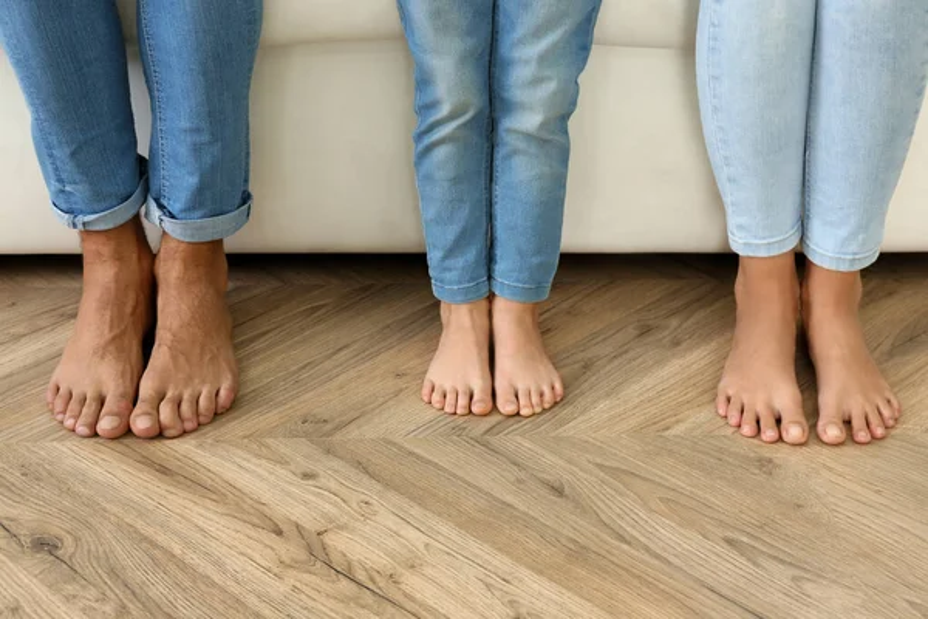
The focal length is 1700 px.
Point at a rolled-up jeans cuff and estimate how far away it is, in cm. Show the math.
Pixel: (198, 226)
Endpoints: (146, 218), (246, 222)
Span in the image = √((246 − 146)² + (222 − 218)²) = 100 px
Actual span ≈ 11.5 cm
Depth = focal length × actual span ÷ span in the image = 1700 × 11.5 ÷ 100 = 195.5 cm
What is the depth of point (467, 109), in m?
1.843
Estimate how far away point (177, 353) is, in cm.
191.5
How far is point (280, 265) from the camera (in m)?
2.271
